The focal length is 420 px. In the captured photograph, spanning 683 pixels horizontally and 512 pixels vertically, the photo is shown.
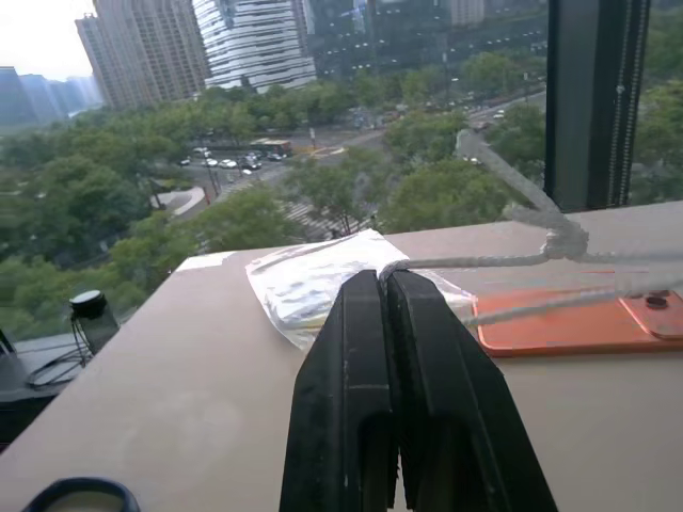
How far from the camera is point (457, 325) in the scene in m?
0.07

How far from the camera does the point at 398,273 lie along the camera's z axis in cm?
9.3

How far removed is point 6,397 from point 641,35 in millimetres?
1419

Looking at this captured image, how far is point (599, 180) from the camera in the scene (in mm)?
833

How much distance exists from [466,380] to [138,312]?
568 mm

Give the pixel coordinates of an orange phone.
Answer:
(575,321)

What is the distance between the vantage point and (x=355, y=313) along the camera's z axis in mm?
77

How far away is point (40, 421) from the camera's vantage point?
0.38 m

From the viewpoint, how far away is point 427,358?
6.6cm

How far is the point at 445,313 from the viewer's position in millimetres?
77

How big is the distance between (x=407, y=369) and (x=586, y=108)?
947mm

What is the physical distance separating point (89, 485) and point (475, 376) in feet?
1.08

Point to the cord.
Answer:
(480, 261)

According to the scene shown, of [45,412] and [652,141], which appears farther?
[652,141]

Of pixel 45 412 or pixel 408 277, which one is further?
pixel 45 412

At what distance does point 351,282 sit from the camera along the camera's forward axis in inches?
3.54

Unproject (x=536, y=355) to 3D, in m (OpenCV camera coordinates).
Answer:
(0.149, 0.076, 0.322)

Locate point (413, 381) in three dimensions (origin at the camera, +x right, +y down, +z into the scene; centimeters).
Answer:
(1.1, 1.9, 6.5)

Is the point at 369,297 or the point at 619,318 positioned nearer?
the point at 369,297
